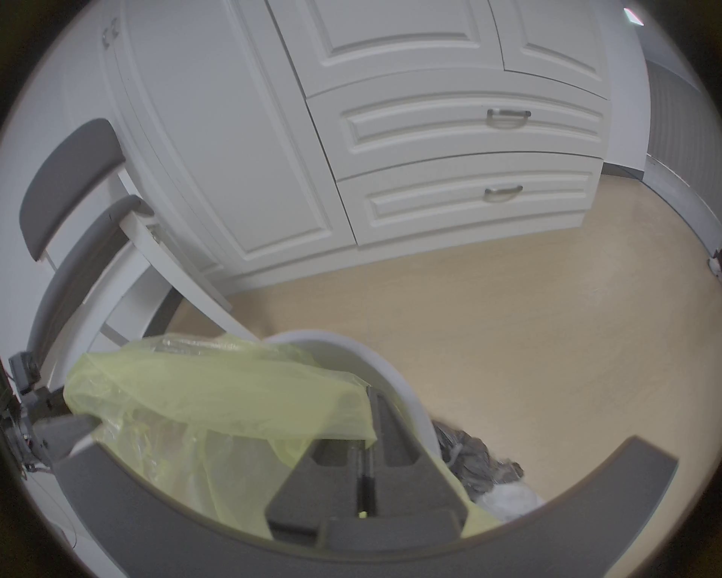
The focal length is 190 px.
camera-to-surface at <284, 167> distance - 0.36m
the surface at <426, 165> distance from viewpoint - 0.36m
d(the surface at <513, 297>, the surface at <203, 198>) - 0.80m
